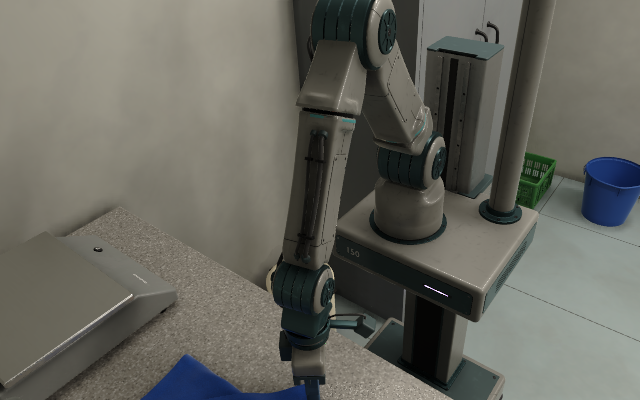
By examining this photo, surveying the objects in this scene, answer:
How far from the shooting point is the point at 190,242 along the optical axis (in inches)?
62.22

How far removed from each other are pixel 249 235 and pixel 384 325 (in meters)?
0.575

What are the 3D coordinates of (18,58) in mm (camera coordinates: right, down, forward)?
(-614, -288, 1023)

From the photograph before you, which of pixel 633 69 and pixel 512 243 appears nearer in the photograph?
pixel 512 243

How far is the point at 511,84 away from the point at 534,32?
0.102m

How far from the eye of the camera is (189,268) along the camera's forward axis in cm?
109.2

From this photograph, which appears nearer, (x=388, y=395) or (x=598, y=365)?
(x=388, y=395)

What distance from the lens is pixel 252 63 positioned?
154.0 centimetres

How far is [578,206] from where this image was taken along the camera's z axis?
8.749ft

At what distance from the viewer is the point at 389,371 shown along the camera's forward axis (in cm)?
85.1

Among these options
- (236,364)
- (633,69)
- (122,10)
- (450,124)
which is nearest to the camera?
(236,364)

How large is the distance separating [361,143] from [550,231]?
1346 millimetres

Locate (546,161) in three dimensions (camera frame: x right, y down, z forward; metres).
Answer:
(1.249, -0.212, 2.770)

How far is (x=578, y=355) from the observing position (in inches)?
75.42

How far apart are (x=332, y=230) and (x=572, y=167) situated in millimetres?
2588

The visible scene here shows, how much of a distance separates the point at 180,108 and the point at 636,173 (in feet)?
7.401

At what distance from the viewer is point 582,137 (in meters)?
2.723

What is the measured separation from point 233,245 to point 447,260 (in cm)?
94.8

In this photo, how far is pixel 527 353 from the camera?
193.6 cm

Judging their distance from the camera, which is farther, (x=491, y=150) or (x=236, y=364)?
(x=491, y=150)

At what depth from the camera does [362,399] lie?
0.811 meters

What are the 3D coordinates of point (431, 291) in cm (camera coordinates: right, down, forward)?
(21.9, 18.0, 98.7)

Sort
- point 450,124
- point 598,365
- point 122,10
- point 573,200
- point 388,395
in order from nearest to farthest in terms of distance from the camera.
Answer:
point 388,395 < point 450,124 < point 122,10 < point 598,365 < point 573,200
